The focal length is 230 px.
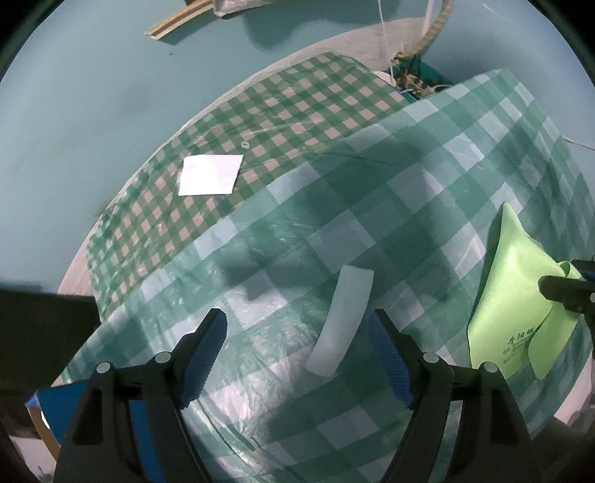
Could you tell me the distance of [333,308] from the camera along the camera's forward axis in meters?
0.13

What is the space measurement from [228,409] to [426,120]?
0.29 m

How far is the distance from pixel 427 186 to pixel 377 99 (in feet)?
1.80

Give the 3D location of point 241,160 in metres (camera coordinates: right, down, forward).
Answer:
(-0.141, -0.229, 0.540)

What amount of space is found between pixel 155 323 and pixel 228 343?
0.07 meters

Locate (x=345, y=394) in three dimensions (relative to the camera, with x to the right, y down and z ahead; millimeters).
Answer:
(33, 97, 128)

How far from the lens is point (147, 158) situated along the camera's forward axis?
0.55 m

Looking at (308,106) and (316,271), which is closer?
(316,271)

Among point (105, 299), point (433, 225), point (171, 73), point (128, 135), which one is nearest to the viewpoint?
point (433, 225)

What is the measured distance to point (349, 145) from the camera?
156 mm

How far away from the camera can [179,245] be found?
552mm

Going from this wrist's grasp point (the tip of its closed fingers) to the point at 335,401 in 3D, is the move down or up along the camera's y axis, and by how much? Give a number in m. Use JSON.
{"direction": "down", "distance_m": 0.068}

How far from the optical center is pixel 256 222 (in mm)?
157

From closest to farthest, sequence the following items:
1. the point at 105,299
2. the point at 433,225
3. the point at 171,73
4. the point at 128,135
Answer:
the point at 433,225
the point at 171,73
the point at 128,135
the point at 105,299

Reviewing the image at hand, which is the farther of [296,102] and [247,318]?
[296,102]

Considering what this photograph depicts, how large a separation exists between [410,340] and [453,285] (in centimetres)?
7.7

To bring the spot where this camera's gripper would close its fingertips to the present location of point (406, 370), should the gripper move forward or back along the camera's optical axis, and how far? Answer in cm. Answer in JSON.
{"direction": "back", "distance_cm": 6.3}

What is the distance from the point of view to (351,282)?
128mm

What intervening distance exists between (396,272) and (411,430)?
107 mm

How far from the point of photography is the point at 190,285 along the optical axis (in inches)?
6.18

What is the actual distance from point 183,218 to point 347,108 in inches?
21.38

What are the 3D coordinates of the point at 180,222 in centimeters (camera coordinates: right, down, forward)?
(-31.7, -7.4, 56.2)

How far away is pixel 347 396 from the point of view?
5.02 inches

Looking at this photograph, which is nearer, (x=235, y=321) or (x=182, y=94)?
(x=235, y=321)

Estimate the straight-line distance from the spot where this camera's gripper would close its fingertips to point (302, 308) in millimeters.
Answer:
13

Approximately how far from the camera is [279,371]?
138mm

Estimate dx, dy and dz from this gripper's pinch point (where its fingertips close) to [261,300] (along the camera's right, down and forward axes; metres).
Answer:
(-0.023, -0.001, 0.017)
